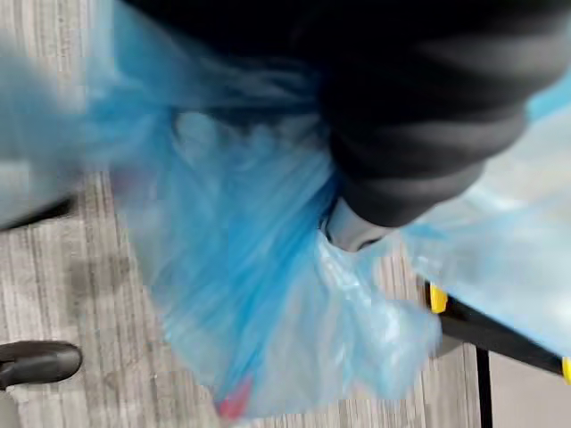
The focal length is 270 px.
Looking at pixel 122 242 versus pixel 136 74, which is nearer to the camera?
pixel 136 74

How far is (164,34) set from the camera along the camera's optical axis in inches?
2.94

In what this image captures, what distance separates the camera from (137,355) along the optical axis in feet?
1.765

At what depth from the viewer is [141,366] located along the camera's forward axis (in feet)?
1.773

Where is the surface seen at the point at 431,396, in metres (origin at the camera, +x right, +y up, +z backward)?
(0.549, -0.702, -1.082)

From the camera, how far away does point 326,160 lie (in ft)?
0.299

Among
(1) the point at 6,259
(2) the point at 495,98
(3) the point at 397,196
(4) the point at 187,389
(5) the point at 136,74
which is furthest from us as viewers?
(4) the point at 187,389

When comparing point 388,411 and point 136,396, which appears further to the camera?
point 388,411

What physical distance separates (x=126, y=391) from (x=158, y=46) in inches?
25.93

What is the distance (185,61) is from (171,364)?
64.2 centimetres

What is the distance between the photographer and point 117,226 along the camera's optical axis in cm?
52.5

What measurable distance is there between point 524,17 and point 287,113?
2.61 inches

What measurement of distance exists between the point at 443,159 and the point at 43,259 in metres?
0.628

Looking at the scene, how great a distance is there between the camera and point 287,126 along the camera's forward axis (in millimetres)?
93

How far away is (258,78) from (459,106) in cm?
6.2

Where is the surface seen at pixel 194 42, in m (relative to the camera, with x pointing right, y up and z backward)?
(-0.028, 0.050, -0.075)

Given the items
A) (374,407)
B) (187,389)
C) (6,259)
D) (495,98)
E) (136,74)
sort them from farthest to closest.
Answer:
(374,407) > (187,389) > (6,259) > (136,74) > (495,98)

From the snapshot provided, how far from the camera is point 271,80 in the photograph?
84 millimetres

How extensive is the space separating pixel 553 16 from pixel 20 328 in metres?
0.680

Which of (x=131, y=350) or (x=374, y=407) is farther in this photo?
(x=374, y=407)

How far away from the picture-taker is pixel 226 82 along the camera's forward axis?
86 millimetres

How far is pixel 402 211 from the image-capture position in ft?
0.225

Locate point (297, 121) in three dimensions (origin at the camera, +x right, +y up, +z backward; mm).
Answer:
(1, 34, -91)
